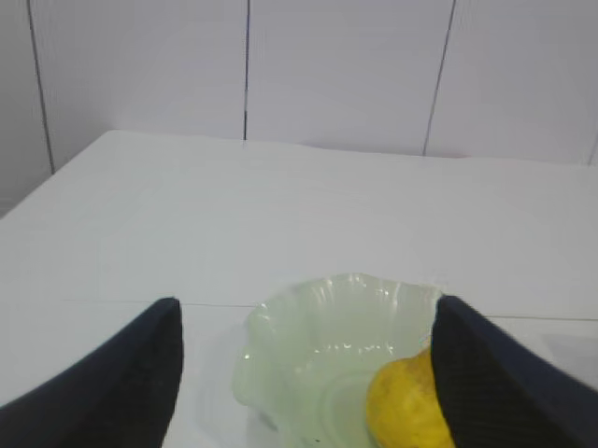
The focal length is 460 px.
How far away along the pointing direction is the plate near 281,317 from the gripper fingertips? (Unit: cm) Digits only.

20.5

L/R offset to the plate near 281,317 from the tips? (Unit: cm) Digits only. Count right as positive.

-1.7

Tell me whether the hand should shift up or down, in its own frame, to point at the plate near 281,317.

down

